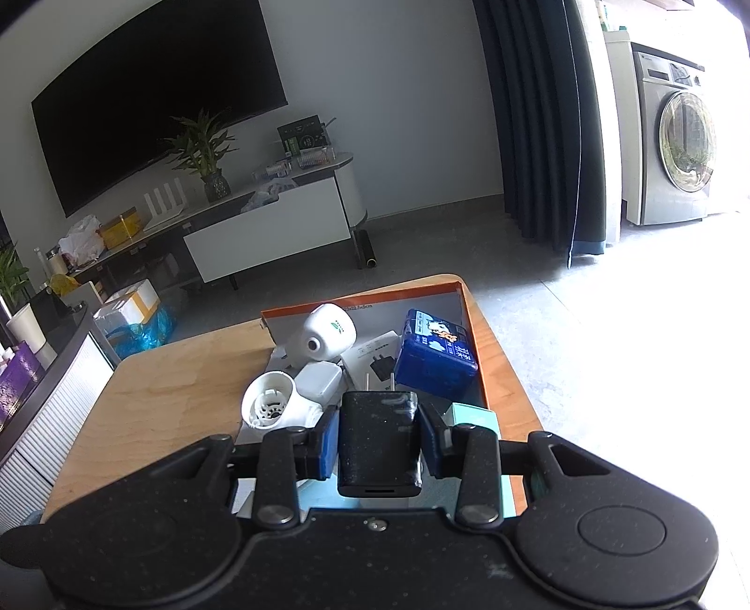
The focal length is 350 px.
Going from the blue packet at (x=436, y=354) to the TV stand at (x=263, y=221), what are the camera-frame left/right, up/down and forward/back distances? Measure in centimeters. Left: 42.8 cm, then up: 38.0 cm, then forward: 86.3 cm
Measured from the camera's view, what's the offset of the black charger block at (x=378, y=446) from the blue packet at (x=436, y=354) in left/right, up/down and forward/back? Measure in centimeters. Left: 4.1 cm, then down: 2.2 cm, then back: 12.8 cm
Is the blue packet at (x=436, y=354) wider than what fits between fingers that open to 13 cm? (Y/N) N
